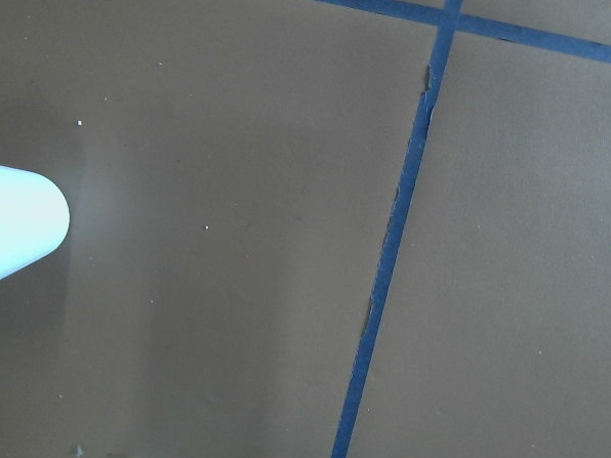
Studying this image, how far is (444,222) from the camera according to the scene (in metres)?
0.30

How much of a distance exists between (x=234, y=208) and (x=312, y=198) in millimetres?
51

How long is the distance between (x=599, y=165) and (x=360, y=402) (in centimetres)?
21.2

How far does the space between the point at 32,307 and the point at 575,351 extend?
1.178 feet

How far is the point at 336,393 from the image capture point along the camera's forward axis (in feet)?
1.03

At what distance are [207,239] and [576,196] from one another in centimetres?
23.3

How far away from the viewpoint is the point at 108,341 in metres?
0.32

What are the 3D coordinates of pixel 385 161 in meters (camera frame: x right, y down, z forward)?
(0.050, -0.042, 0.294)

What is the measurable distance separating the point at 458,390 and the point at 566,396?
69 millimetres

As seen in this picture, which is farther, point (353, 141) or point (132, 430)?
point (132, 430)

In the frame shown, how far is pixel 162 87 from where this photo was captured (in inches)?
11.73

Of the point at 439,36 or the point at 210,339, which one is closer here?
the point at 439,36

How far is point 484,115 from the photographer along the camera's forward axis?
11.30 inches

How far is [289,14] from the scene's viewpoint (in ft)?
0.94

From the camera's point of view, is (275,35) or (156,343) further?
(156,343)

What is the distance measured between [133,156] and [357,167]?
143mm

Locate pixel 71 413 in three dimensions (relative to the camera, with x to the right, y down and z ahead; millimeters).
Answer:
(-162, 127, 329)

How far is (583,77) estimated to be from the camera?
0.28 m

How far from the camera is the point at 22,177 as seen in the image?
0.901 ft

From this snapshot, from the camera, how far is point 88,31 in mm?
297

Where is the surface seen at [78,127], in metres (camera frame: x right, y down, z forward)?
(-0.146, -0.065, 0.304)
